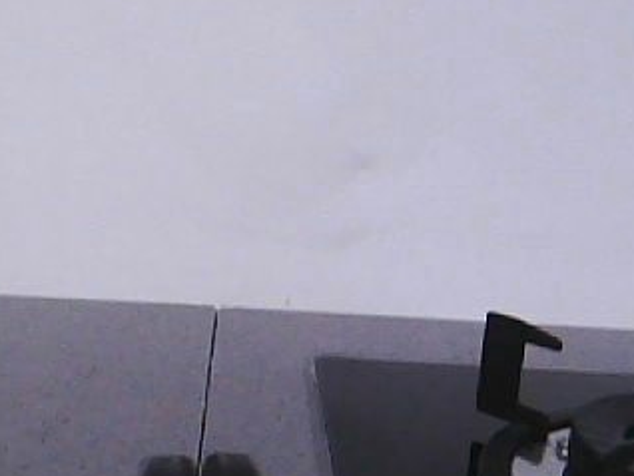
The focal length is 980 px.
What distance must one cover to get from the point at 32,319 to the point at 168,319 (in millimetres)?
82

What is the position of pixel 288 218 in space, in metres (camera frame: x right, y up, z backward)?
(-0.019, 0.013, -0.662)

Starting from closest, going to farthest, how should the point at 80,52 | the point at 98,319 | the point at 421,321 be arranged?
the point at 98,319 → the point at 80,52 → the point at 421,321

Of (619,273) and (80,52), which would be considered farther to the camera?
(619,273)

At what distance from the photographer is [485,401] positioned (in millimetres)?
489

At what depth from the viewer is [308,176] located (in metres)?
0.656

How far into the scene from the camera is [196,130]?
642 mm

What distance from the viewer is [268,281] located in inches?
26.42

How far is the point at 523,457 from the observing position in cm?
45.1

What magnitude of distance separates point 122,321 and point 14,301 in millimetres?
77

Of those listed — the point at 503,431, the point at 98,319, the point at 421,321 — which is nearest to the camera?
the point at 503,431

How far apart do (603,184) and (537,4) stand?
0.412 ft

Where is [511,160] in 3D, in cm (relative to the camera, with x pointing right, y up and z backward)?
(12.5, 5.0, -66.6)

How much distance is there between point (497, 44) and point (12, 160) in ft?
1.049

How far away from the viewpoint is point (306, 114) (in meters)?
0.646

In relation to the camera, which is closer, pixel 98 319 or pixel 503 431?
pixel 503 431

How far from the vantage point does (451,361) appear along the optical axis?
59.5 cm

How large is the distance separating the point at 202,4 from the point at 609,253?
1.036 feet

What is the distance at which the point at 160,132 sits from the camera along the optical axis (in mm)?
640

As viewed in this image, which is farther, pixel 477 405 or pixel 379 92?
pixel 379 92

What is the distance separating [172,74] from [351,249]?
0.167m

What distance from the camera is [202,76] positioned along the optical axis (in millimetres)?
633

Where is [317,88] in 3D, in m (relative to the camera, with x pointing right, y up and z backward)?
(0.000, 0.096, -0.642)
